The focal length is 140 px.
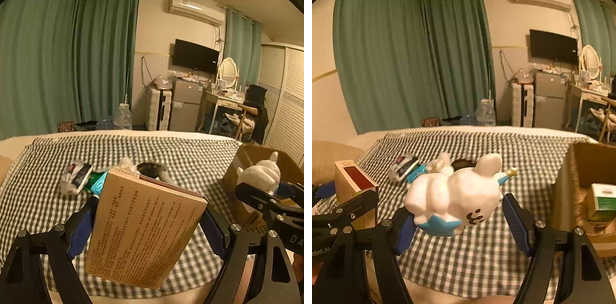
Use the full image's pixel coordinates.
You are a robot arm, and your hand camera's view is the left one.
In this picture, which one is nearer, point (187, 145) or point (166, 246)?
point (166, 246)

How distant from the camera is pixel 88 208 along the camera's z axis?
88mm

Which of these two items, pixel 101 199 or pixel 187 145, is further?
pixel 187 145

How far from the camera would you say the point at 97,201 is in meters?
0.10

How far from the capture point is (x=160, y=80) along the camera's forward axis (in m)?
1.70

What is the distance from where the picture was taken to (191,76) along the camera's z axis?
1.88 m

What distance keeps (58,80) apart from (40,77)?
0.49m

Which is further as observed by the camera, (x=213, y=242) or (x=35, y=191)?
(x=35, y=191)

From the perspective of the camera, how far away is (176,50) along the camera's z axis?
1.66 m

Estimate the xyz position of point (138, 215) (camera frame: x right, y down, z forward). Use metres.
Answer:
(-0.009, 0.043, 0.090)

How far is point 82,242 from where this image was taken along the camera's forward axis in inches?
2.85

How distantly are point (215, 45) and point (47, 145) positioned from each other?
8.191 feet

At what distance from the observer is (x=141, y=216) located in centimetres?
9.0

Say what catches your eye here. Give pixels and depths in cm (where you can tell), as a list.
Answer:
- tan box (143,230): 9.0 cm
- turquoise packet (97,186)
- checked cloth (36,199): 31.3 cm

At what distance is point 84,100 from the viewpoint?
76.81 inches

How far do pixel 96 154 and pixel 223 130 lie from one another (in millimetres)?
1649

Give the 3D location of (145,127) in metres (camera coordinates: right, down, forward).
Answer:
(-0.094, -0.361, 2.109)

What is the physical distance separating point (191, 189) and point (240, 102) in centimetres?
201.2
